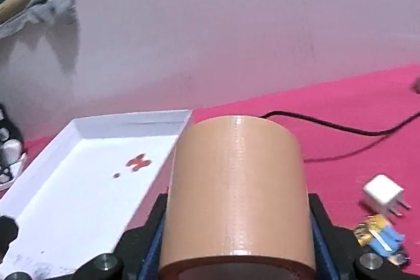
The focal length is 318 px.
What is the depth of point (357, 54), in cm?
46.0
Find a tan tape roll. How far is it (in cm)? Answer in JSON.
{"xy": [236, 208], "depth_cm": 8.1}
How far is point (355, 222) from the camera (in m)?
0.27
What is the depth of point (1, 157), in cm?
45.2
